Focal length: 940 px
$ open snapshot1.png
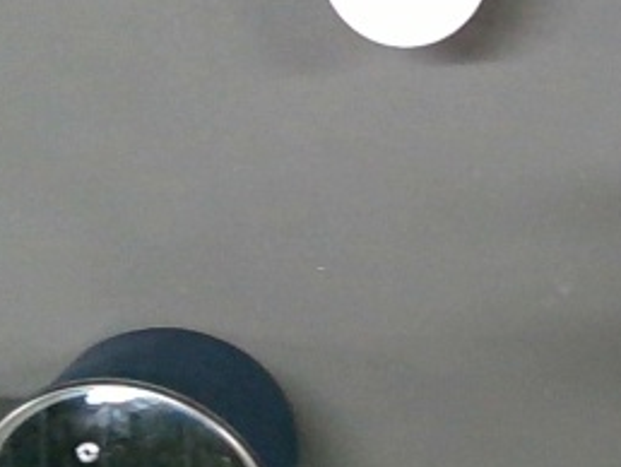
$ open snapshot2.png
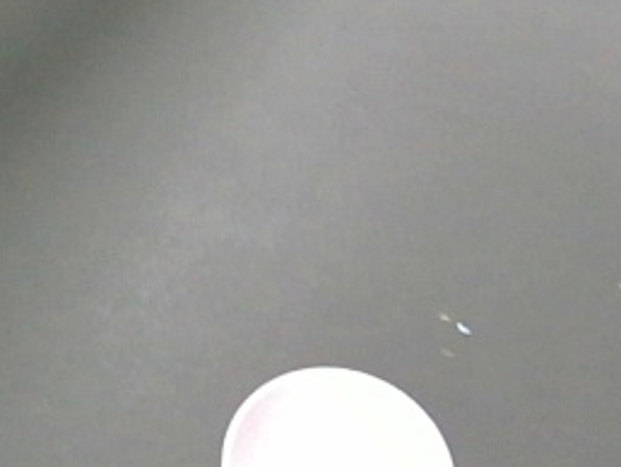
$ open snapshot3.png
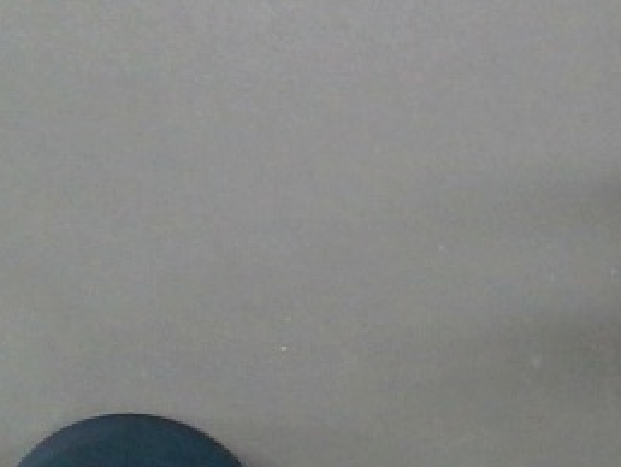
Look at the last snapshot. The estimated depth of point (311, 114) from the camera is 0.51 m.
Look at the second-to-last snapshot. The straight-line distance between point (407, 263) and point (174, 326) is 0.13 m.
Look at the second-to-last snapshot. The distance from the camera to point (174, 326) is 0.42 m.
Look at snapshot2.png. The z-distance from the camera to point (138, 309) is 0.43 m.
